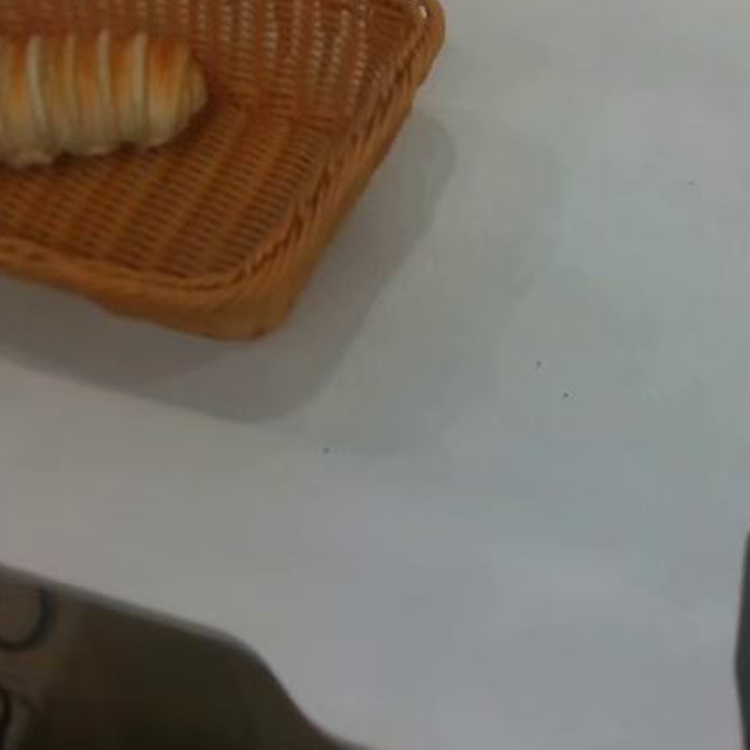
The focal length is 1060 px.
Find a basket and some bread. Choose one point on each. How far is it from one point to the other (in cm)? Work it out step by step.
Basket: pixel (199, 235), depth ≈ 49.3 cm
Bread: pixel (37, 98), depth ≈ 47.9 cm
Offset in the image plane ≈ 9.0 cm
Depth offset = 49.3 - 47.9 = 1.4 cm
Straight-line distance = √(offset in the image plane² + depth offset²) = √(9.0² + 1.4²) = 9.1 cm
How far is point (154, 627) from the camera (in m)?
0.434
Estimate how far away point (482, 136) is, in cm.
54.7
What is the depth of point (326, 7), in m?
0.495
